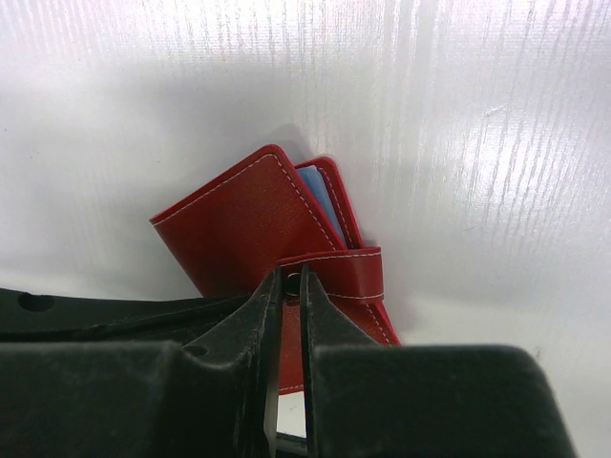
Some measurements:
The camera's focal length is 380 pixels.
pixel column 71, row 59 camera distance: 5.4 inches
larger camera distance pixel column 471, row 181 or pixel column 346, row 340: pixel column 471, row 181
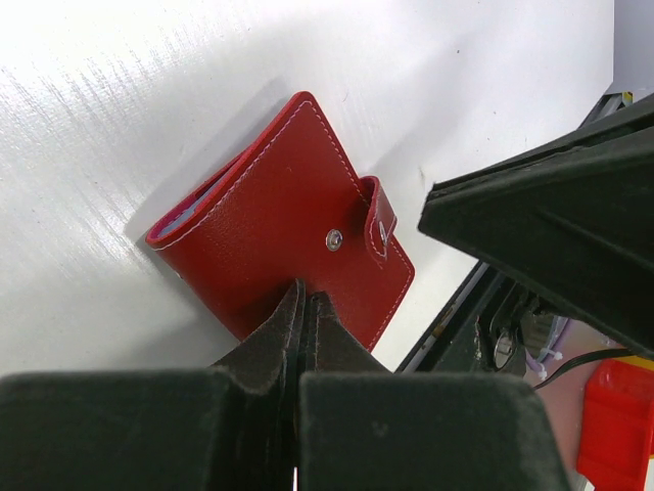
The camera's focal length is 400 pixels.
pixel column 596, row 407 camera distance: 20.9 inches
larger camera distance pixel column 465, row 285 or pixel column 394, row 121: pixel column 465, row 285
